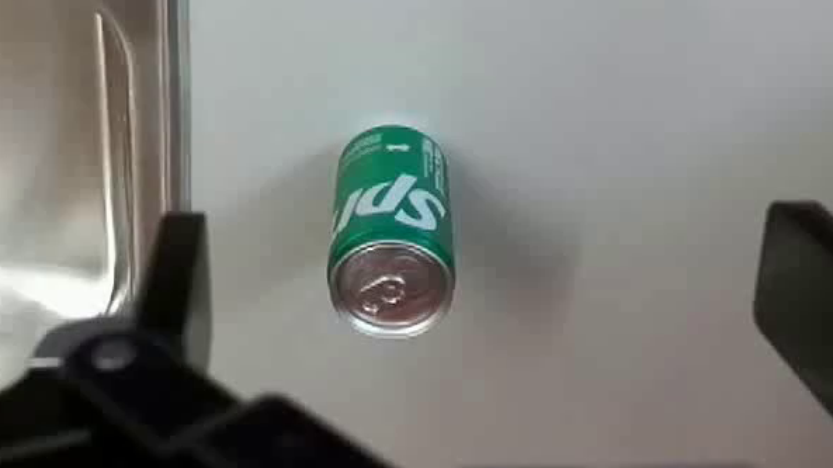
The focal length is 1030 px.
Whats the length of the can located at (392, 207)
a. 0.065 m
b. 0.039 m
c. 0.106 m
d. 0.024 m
c.

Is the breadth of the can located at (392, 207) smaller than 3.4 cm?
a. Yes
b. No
b.

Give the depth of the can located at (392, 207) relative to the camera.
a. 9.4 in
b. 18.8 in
b.

